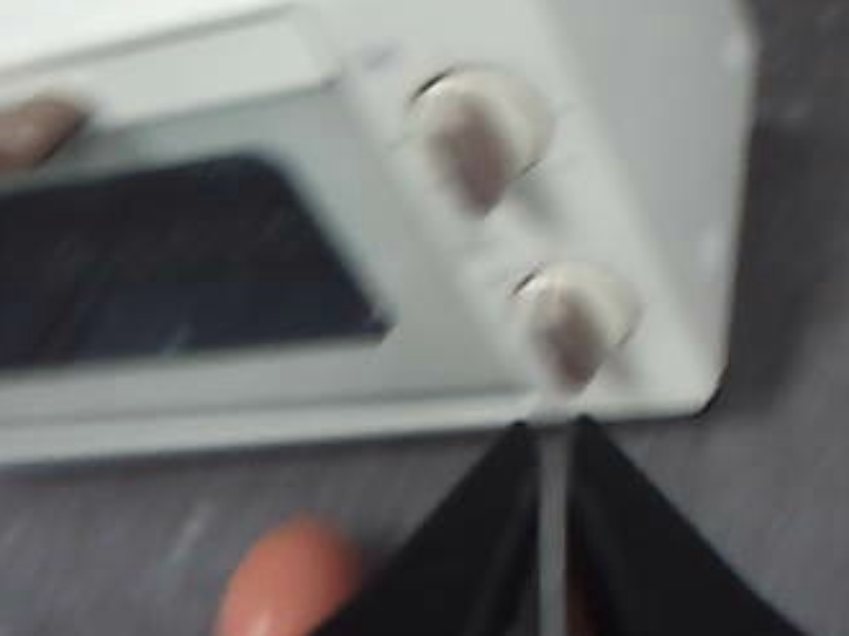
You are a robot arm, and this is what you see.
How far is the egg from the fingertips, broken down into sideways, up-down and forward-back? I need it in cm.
left by 7.9, down by 17.7 and forward by 19.0
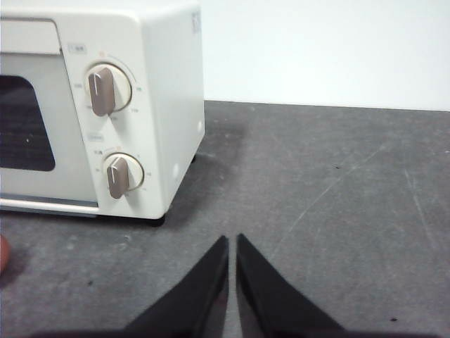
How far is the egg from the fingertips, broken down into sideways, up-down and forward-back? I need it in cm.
left by 19.2, down by 8.9 and forward by 12.3
